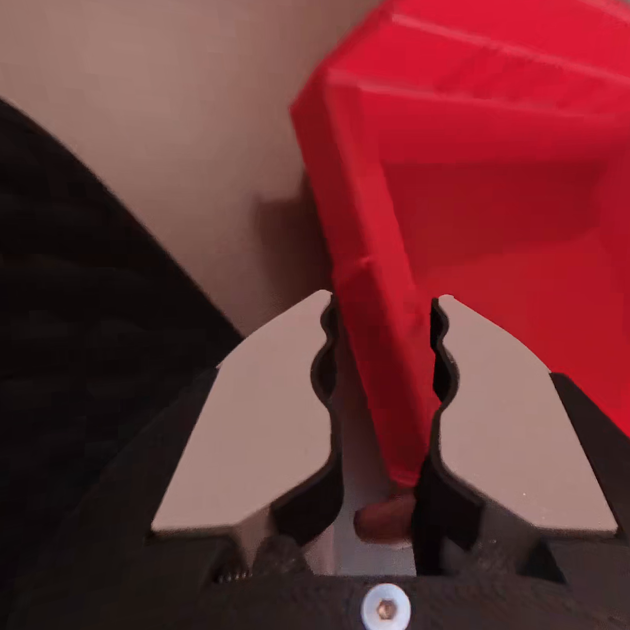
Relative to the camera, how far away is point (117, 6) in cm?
16.3

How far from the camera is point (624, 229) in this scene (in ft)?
0.940

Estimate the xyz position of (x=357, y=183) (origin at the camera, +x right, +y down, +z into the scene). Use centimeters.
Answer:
(1.6, -4.2, 13.4)

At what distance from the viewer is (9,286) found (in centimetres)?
12.1

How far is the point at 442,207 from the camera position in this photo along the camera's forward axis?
217mm

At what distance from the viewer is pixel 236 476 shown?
7.3 cm

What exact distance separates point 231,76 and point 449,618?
0.192m

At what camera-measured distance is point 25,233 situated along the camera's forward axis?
0.125 m

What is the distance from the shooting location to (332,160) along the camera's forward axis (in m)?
0.139

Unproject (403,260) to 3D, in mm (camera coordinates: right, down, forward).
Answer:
(32, -19, 138)

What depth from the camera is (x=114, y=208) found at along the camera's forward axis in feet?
0.446

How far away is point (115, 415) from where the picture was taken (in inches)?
4.93

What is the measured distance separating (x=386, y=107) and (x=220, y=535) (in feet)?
0.498

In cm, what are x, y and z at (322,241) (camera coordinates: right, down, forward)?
(0.6, -3.2, 18.6)
